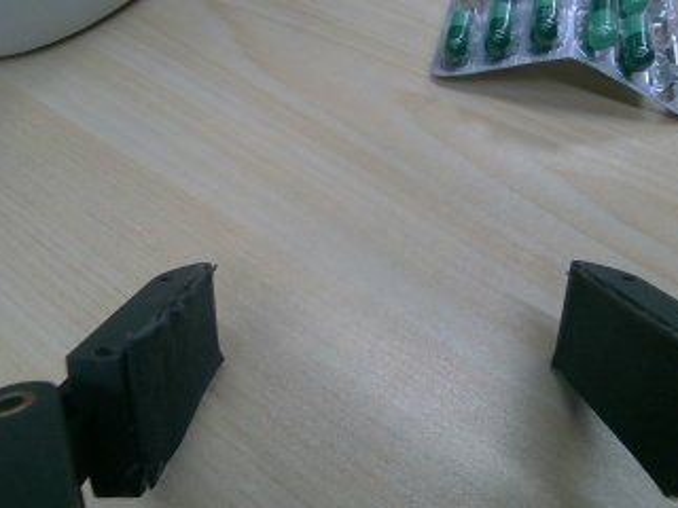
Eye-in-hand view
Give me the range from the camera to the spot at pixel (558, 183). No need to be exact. Approximately 13 centimeters
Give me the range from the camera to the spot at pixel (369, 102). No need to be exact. Approximately 14 centimeters
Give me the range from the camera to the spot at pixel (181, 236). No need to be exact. Approximately 12 centimeters
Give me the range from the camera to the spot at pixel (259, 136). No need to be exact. Approximately 14 centimeters
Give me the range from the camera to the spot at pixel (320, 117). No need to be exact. Approximately 14 centimeters
